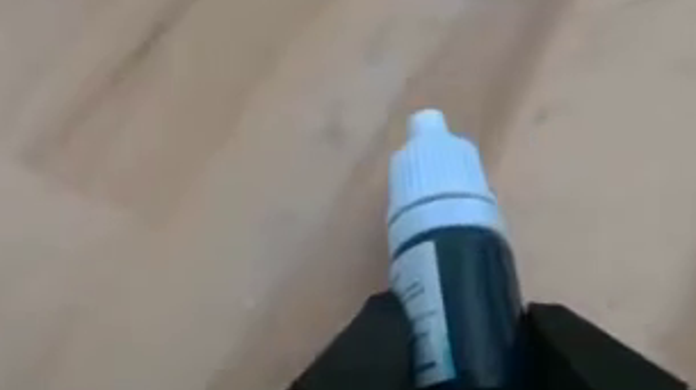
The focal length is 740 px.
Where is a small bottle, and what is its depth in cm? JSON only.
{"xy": [446, 254], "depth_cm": 10.3}
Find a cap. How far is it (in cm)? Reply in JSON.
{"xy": [427, 163], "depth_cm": 11.6}
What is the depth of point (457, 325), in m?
0.097
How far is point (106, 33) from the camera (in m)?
0.148
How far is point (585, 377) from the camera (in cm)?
7.7
